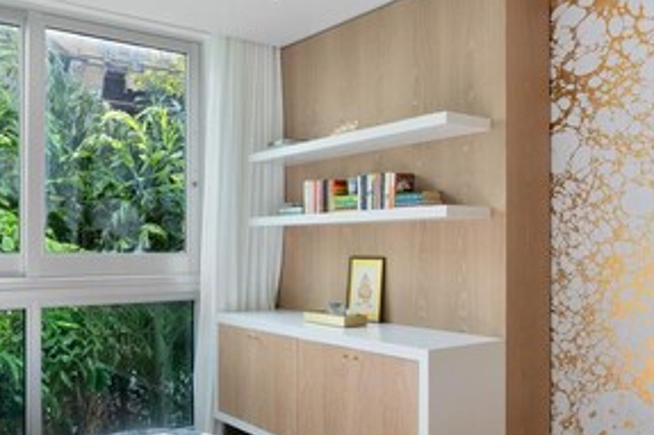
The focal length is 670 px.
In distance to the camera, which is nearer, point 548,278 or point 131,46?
point 548,278

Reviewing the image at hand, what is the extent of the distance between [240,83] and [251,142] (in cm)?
38

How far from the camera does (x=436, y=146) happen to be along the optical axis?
3.48 metres

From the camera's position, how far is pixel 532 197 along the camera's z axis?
3.18 metres

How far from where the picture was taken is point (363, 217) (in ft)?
11.2

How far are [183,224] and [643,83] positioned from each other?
8.75 feet

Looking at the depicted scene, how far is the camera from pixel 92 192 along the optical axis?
12.8 feet

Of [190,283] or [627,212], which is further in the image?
[190,283]

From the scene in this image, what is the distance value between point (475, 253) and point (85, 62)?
2467mm

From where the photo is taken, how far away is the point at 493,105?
315 centimetres

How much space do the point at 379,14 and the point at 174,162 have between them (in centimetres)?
153

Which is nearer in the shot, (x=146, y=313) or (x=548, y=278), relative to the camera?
(x=548, y=278)

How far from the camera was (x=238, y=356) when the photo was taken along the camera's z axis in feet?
12.7

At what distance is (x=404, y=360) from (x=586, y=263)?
3.20 ft

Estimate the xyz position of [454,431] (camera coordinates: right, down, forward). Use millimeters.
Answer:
(534, 905, 2803)

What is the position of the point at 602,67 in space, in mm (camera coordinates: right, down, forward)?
(1218, -660, 3080)

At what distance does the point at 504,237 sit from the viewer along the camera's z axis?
304 cm

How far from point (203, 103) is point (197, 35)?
41 centimetres

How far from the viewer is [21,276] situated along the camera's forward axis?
3607 millimetres

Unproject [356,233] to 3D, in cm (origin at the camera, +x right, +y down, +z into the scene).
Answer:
(17, 10, 390)

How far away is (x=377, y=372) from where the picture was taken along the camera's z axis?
2957mm
